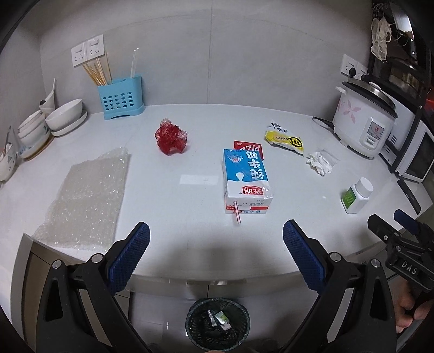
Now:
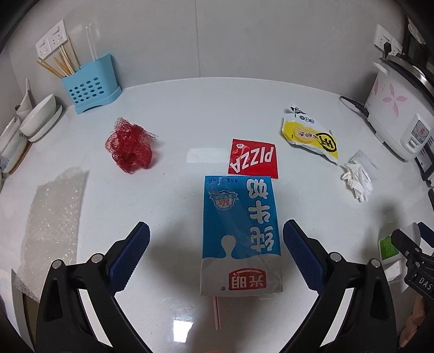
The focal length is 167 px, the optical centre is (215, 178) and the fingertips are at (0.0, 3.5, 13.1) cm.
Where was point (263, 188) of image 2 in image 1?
[255, 155]
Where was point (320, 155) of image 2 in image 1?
[291, 151]
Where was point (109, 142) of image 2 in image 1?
[158, 132]
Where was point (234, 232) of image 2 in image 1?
[242, 171]
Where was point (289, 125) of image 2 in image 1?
[270, 133]
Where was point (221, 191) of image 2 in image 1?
[233, 155]
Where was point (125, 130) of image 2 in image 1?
[169, 126]
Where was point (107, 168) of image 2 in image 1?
[148, 152]
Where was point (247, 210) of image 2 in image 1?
[248, 163]
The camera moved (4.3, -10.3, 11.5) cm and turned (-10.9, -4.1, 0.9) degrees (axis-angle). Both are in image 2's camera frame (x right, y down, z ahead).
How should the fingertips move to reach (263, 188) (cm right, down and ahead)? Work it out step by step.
Same point in image 1: (255, 155)
Lens distortion: small
Corrected for the turn = (255, 155) rotated by (10.9, 4.1, -0.9) degrees = (269, 120)
Parallax in y = 120 − 188 = -68 px
Pixels from centre = 120 − 178 = -58 px
Depth = (focal length × move down − pixels from centre × move ahead) / parallax = (167 × (-10.3) − (-58) × 11.5) / (-68) = (-1720.1 − (-667)) / (-68) = -1053.1 / (-68) = 15.5 cm
Right of the camera ≈ 4.6 cm
Down from the camera ≈ 1.0 cm
From the fingertips = (right, down, depth) − fingertips = (4.6, 1.0, 15.5) − (0.0, 3.5, 13.1) = (4.6, -2.5, 2.4) cm
Is that point where the fingertips would close? no
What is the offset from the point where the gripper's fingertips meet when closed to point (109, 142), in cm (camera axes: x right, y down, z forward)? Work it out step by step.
Same point in image 1: (158, 132)
Lens distortion: too large to triangulate
Depth ≈ 18.6 cm
Right of the camera ≈ -14.1 cm
Down from the camera ≈ -4.8 cm
From the fingertips = (right, down, depth) − fingertips = (-14.1, -4.8, 18.6) − (0.0, 3.5, 13.1) = (-14.1, -8.3, 5.5) cm
Is that point where the fingertips would close? no
